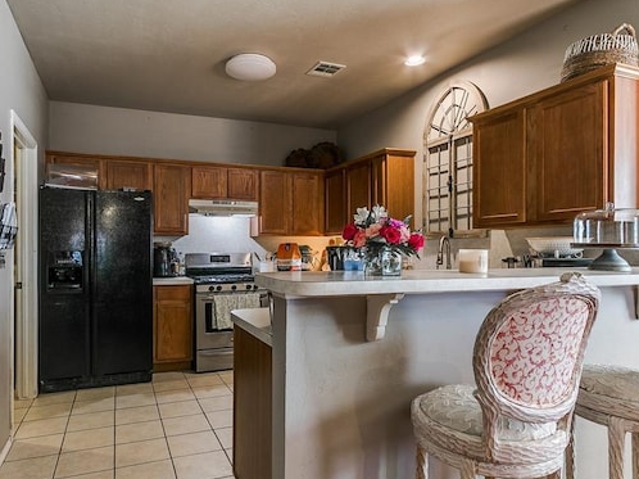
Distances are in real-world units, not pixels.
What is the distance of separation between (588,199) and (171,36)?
293 cm

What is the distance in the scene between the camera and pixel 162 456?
8.94 ft

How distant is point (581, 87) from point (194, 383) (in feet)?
12.3

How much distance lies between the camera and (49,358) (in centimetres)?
381

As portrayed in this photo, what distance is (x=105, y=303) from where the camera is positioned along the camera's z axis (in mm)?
4031

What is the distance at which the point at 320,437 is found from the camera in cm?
172

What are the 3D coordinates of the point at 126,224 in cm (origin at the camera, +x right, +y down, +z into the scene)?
(-181, -14, 413)

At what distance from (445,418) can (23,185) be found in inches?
140

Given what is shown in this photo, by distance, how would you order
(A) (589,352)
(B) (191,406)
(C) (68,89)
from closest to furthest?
(A) (589,352)
(B) (191,406)
(C) (68,89)

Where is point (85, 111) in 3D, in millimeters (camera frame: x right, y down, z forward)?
(-2580, -1413, 4827)

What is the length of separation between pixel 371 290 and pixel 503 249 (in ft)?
7.79

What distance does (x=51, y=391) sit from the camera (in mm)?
3825

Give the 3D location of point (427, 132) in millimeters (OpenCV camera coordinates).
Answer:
(1011, -1002, 4367)

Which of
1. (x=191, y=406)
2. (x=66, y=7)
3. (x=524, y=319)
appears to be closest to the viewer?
(x=524, y=319)

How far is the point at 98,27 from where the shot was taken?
10.2ft

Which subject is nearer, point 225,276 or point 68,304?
point 68,304

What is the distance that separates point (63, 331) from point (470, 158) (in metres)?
3.80

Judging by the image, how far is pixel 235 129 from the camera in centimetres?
560

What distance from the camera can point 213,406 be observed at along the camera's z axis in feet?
11.8

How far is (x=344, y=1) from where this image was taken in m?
2.91

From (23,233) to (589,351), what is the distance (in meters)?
3.95

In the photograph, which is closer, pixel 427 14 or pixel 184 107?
pixel 427 14

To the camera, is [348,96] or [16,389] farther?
[348,96]
